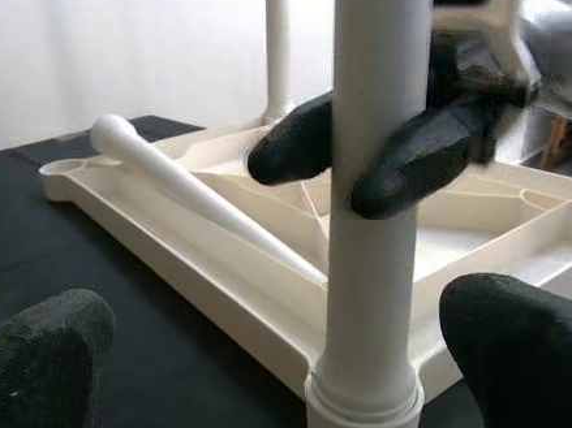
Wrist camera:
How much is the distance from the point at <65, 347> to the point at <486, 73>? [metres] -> 0.201 m.
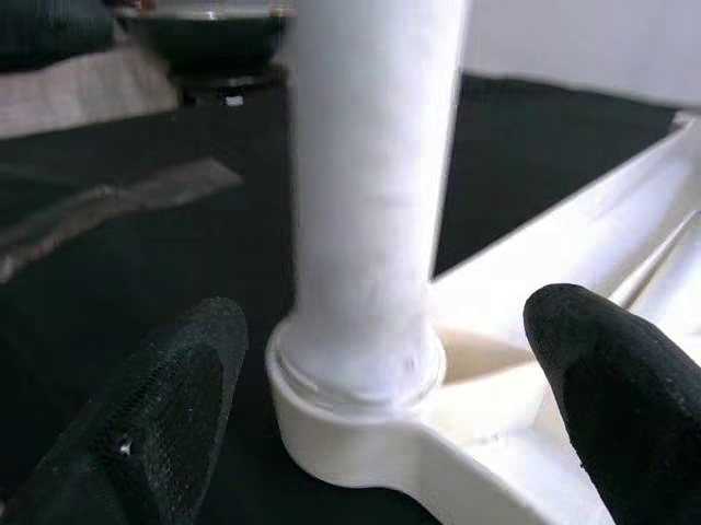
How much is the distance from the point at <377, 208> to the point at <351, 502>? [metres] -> 0.106 m.
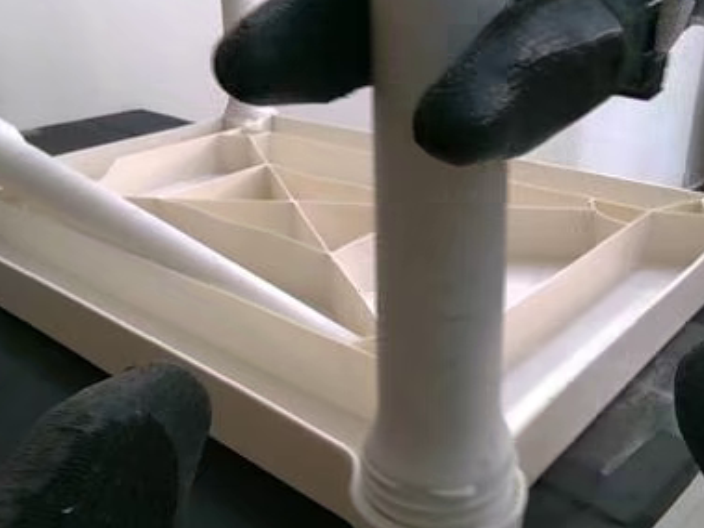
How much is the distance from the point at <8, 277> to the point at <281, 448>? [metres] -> 0.200 m.
